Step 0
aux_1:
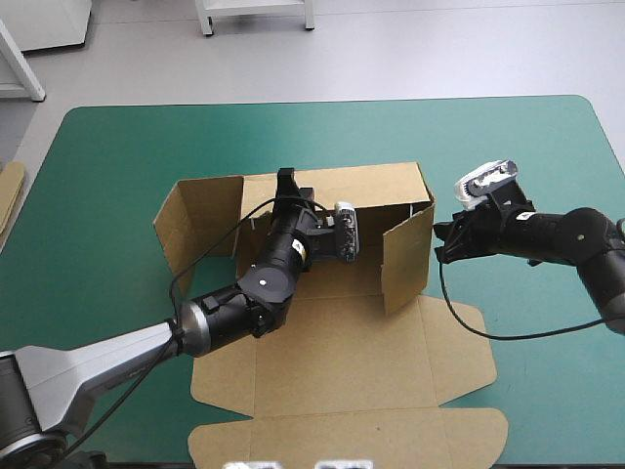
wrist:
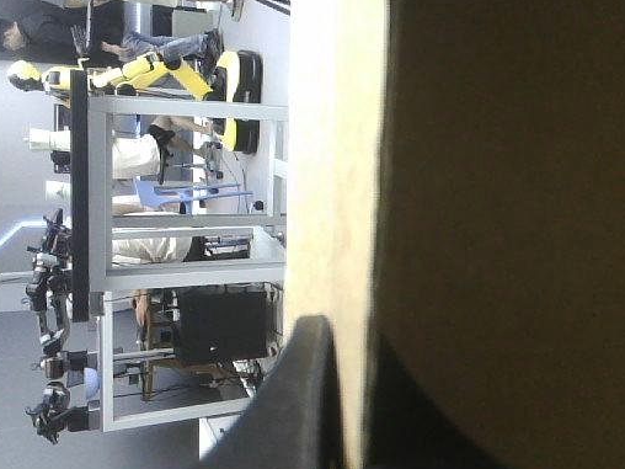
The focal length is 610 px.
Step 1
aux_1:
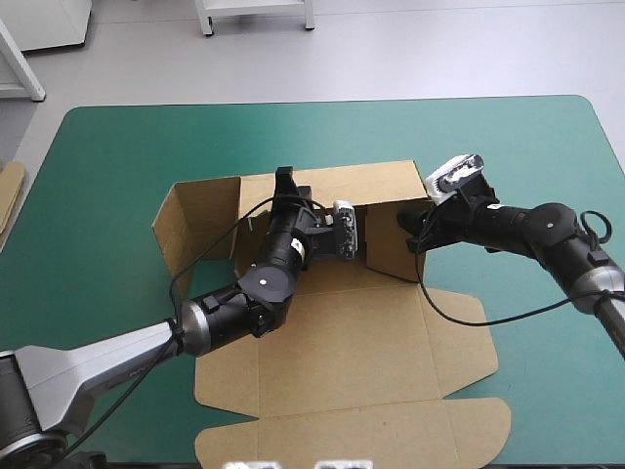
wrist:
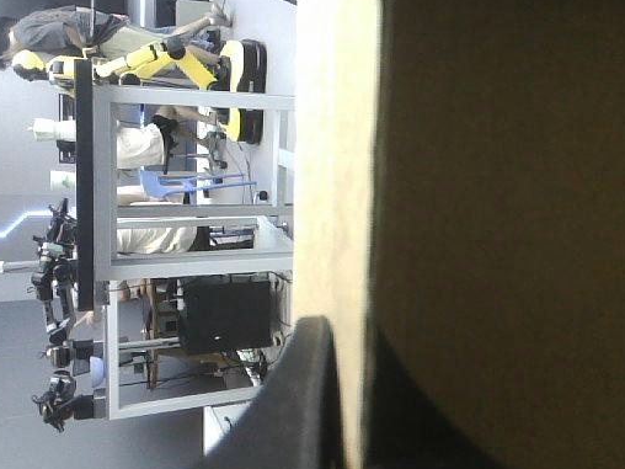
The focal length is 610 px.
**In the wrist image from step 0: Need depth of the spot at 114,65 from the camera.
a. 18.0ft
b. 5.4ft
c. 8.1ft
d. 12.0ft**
d

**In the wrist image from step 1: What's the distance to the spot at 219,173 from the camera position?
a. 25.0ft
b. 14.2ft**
b

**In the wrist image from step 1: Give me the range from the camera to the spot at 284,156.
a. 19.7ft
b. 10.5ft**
b

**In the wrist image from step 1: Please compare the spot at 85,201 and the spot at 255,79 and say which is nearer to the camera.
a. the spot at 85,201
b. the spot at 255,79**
a

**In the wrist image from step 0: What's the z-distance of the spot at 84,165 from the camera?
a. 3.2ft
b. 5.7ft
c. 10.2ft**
b

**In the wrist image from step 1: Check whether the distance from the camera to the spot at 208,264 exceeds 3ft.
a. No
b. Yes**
b

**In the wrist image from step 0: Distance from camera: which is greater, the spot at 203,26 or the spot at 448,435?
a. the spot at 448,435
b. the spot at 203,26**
b

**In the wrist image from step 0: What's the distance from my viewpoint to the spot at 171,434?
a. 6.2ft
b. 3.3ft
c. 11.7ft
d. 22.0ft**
c

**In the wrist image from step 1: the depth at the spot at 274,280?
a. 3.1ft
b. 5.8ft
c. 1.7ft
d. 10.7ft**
d

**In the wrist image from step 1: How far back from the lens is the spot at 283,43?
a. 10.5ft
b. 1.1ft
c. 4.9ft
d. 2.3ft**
a

